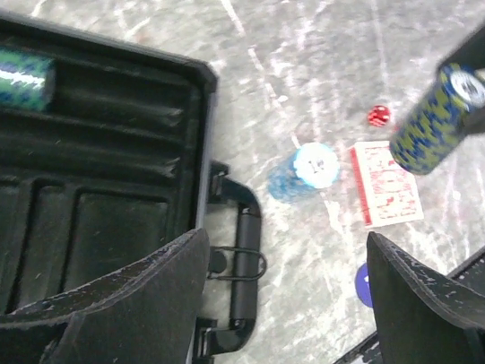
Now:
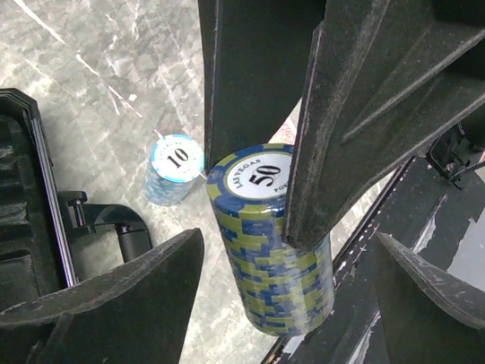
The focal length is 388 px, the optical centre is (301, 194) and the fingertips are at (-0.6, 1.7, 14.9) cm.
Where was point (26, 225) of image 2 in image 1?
[170, 178]
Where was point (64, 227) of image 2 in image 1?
[208, 190]
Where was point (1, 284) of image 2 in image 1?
[137, 220]
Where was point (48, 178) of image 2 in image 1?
[207, 145]
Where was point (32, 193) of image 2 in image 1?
[190, 153]
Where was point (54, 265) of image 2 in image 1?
[188, 219]
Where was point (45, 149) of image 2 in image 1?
[213, 120]
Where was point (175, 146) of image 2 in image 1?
[317, 154]
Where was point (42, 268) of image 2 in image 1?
[177, 219]
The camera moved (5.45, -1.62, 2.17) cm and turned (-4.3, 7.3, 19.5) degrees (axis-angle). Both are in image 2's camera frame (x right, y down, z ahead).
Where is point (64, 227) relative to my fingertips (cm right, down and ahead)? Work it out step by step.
Match in image 1: (208, 190)
Lens distortion: small
Corrected for the turn = (208, 190) rotated by (4.3, -7.3, -19.5) degrees = (154, 202)
Disparity in x = 154 - 64 = 90 px
Pixels from centre = 154 - 301 = -147 px
Depth = (focal length × move right - pixels from centre × move ahead) / disparity = (388 × 5.45 - (-147) × 2.17) / 90 = (2114.6 - (-318.99)) / 90 = 2433.59 / 90 = 27.0 cm
Right of the camera ≈ -16.7 cm
Down from the camera ≈ 2.3 cm
From the fingertips = (right, down, depth) - fingertips = (-16.7, 2.3, 27.0) - (-0.6, 1.7, 14.9) = (-16.1, 0.6, 12.1) cm
Between the fingers? no
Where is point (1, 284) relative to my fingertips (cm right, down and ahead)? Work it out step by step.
Match in image 1: (137, 220)
Lens distortion: small
Corrected for the turn = (137, 220) rotated by (4.3, -7.3, -19.5) degrees = (92, 257)
Disparity in x = 92 - 1 = 91 px
Pixels from centre = 92 - 301 = -209 px
Depth = (focal length × move right - pixels from centre × move ahead) / disparity = (388 × 5.45 - (-209) × 2.17) / 91 = (2114.6 - (-453.53)) / 91 = 2568.13 / 91 = 28.2 cm
Right of the camera ≈ -22.2 cm
Down from the camera ≈ 6.6 cm
From the fingertips = (right, down, depth) - fingertips = (-22.2, 6.6, 28.2) - (-0.6, 1.7, 14.9) = (-21.6, 4.9, 13.3) cm
Between the fingers? no
